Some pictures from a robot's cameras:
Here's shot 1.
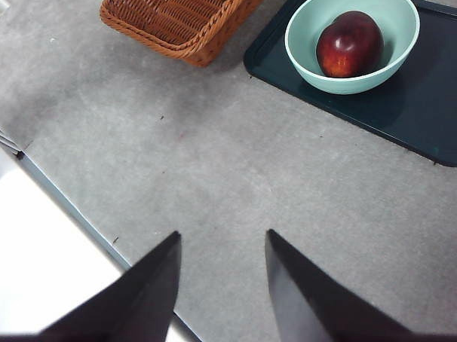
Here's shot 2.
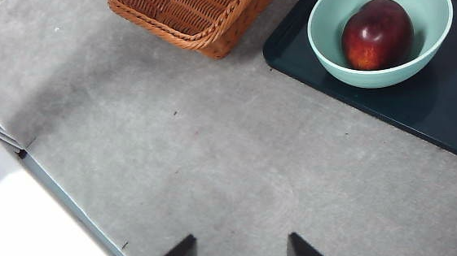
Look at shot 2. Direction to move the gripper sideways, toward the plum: right.
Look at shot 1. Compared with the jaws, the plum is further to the right in the image.
